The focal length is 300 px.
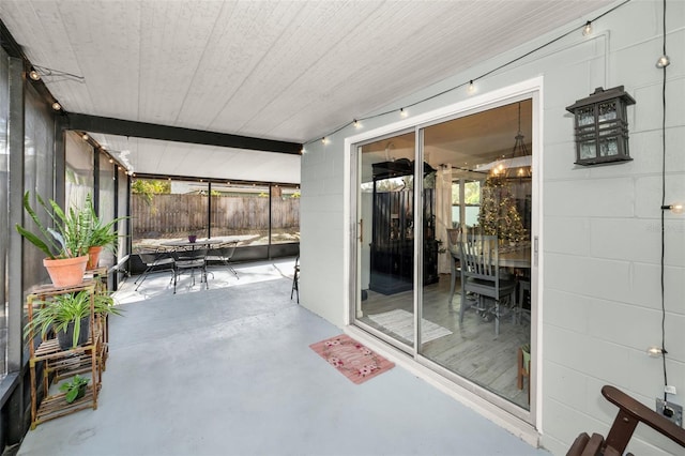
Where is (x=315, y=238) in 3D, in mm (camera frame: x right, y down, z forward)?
(-353, 131, 3826)

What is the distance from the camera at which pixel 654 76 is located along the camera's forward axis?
130cm

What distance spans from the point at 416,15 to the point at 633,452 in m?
2.32

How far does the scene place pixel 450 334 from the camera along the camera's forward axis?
3012 mm

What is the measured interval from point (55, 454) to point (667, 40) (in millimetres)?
3585

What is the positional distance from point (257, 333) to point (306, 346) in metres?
0.64

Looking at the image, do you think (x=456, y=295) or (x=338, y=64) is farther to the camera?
(x=456, y=295)

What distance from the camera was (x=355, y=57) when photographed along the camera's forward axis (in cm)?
187

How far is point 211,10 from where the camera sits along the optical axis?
142cm

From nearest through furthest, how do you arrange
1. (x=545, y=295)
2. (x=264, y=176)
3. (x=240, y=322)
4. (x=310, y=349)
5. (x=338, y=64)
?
(x=545, y=295) < (x=338, y=64) < (x=310, y=349) < (x=240, y=322) < (x=264, y=176)

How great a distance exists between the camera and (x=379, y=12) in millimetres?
1444

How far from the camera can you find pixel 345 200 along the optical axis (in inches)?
128

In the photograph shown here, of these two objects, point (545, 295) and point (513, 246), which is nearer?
point (545, 295)

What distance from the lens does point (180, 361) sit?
2607 mm

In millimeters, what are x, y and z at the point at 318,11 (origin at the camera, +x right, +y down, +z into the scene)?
(-116, -1048, 1431)

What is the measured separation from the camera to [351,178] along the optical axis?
3.24 metres

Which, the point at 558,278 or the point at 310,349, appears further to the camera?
the point at 310,349

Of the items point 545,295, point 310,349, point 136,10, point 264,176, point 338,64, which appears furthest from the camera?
point 264,176

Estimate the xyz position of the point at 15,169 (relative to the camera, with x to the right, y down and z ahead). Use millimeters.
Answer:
(-1918, -342, 1735)

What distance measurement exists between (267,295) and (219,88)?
10.4ft

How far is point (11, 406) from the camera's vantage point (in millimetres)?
1661

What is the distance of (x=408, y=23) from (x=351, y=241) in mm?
2118

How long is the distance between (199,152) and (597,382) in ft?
16.4
